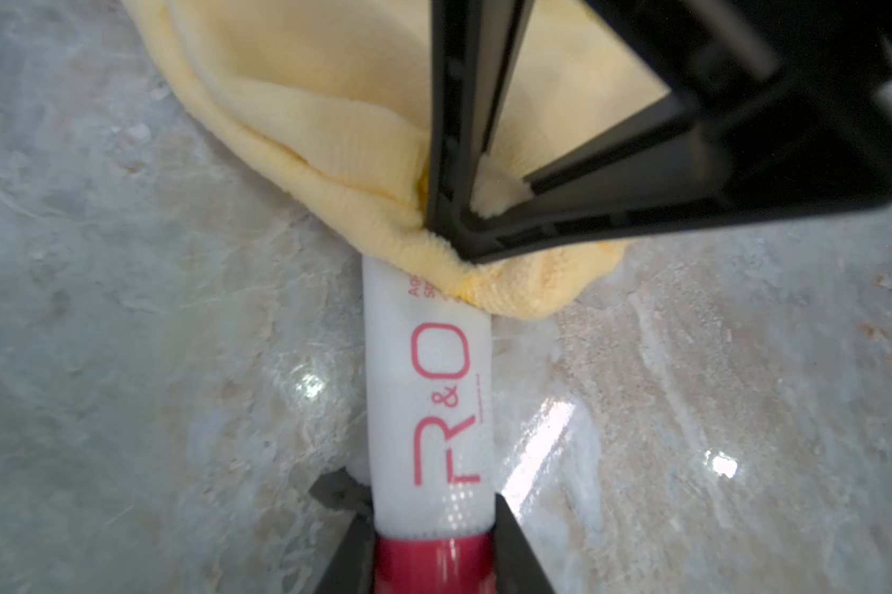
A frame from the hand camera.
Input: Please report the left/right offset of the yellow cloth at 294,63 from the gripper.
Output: I'd say 1.6 inches left.
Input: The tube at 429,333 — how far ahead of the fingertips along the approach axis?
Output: 0.4 inches more.
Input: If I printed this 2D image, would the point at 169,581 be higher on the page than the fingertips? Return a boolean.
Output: False.
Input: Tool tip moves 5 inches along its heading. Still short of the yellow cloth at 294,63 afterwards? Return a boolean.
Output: False
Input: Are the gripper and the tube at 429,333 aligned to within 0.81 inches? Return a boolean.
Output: False
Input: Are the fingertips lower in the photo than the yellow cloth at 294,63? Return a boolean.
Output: True.
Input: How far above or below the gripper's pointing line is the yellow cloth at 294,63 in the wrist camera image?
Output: I'd say 3.9 inches up.
